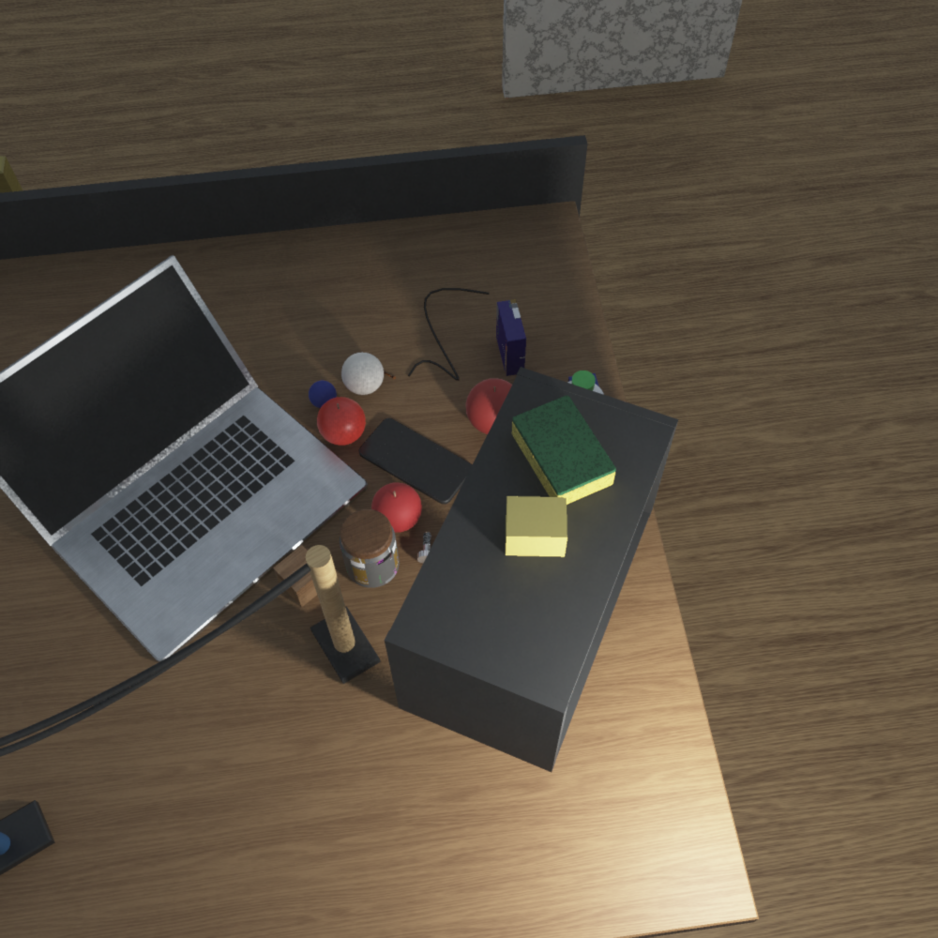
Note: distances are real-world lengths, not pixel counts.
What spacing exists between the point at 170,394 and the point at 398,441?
31.9 centimetres

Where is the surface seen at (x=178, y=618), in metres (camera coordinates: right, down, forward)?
(-0.368, 0.190, 1.306)

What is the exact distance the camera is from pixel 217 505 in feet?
4.560

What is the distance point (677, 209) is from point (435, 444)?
1.411 metres

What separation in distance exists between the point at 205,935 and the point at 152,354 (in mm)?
729

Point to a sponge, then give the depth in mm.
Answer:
(563, 450), 1146 mm

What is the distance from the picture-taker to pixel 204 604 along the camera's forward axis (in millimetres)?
1315

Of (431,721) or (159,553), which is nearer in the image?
(431,721)

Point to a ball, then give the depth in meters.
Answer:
(362,373), 1.450 meters

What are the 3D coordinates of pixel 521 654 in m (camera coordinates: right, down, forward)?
(0.053, 0.190, 1.058)

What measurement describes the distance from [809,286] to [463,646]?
5.634 ft

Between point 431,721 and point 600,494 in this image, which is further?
point 431,721

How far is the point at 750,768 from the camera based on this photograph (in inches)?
73.08

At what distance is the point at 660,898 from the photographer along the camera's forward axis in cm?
113.9

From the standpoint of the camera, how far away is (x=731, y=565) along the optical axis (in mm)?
2067

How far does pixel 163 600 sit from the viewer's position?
131.9cm

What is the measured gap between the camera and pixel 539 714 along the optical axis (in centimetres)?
105.7

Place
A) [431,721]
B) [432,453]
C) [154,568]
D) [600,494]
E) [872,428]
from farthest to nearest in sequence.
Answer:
[872,428] → [432,453] → [154,568] → [431,721] → [600,494]

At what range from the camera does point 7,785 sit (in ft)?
3.973
